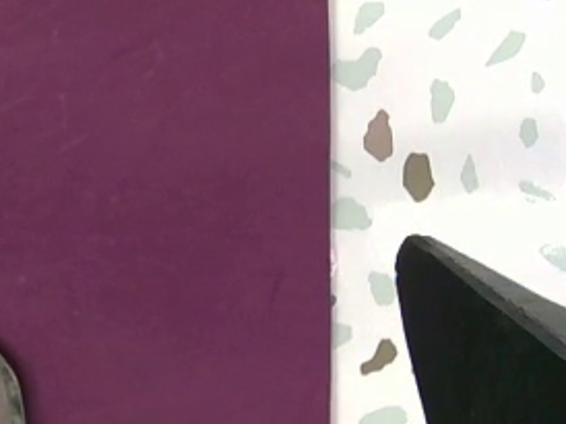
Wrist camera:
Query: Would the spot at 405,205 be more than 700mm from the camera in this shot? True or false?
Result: false
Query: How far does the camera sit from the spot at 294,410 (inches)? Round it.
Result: Its depth is about 15in.
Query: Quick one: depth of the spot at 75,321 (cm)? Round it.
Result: 36cm or so.
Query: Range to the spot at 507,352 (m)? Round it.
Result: Around 0.11m.
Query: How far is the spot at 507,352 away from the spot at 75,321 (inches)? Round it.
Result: approx 11in
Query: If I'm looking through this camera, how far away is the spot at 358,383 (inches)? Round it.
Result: About 15in.
